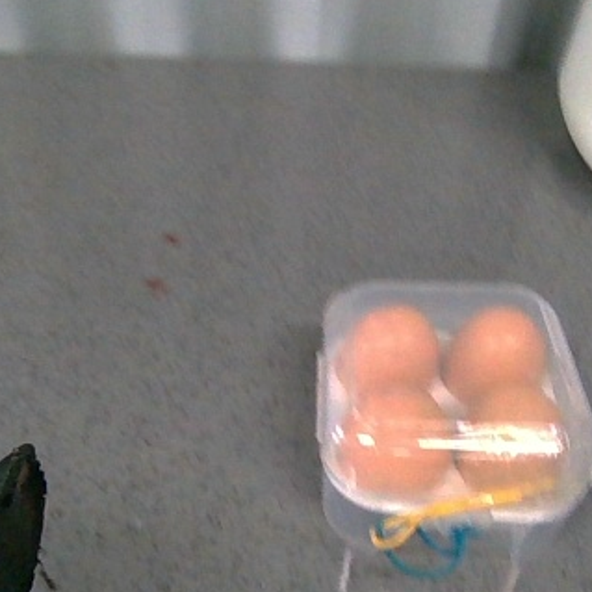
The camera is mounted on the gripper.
A grasp on the egg at column 498, row 351 requires a jaw opening of about 4.0 cm.
